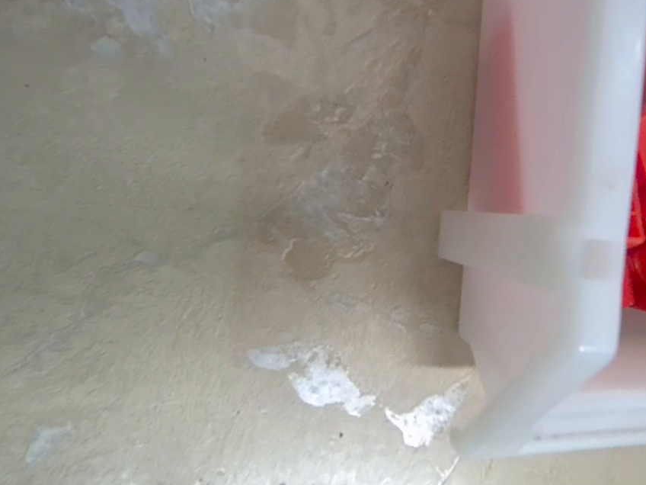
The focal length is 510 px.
(1) Work out how far the spot at (339, 328) is from the camera's viewpoint. In centimeters, please. Roughly is fine. Answer in a sentence.
Solution: The depth is 16 centimetres.
(2) i need the depth for the spot at (275, 110)
In centimeters, please. Roughly is fine. Tell me briefly.
Solution: Estimated at 16 centimetres.
(3) distance from camera to the spot at (390, 135) in centimeters? Roughly is fine. Tell me briefly.
Solution: About 16 centimetres from the camera.
(4) Measure the spot at (390, 135) to the spot at (275, 110), straight line. In centimeters, please. Roughly is fine. Tell me briefly.
Solution: approx 4 centimetres
(5) How long would a straight line from the spot at (420, 227) to the spot at (190, 133) be in centimeters? Roughly is fine. Tell me briefly.
Solution: roughly 7 centimetres
